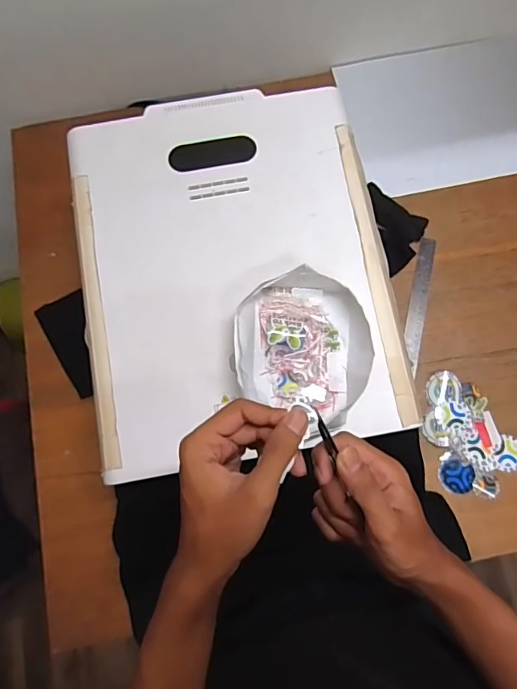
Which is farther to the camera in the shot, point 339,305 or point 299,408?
point 339,305

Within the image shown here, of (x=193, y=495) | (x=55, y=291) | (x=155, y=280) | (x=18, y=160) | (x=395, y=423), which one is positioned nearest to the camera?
(x=193, y=495)

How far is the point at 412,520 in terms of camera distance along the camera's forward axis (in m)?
0.332

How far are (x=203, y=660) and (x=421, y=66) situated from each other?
1.017 meters

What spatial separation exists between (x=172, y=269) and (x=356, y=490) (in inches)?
16.21

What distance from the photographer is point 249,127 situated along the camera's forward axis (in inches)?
26.19

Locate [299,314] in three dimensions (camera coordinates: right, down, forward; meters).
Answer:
(0.053, -0.037, 0.589)

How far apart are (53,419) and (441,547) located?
1.999ft

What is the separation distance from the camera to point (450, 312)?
773mm

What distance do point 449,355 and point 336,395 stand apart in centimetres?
28.9

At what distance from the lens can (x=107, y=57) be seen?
1101 millimetres

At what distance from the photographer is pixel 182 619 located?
0.997 feet

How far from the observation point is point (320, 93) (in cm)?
67.7

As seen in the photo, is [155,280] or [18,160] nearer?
[155,280]

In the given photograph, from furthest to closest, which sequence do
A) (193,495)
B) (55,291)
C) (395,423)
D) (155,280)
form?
(55,291)
(155,280)
(395,423)
(193,495)

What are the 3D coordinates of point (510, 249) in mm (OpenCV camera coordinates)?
(436, -165, 792)

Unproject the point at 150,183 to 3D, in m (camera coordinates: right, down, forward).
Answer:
(-0.150, -0.224, 0.657)

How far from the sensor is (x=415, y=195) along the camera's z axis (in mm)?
820

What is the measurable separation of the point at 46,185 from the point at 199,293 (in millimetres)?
452

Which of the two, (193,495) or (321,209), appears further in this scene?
(321,209)

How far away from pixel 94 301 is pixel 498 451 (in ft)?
2.090

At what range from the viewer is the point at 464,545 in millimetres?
672

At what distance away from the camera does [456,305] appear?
30.52 inches
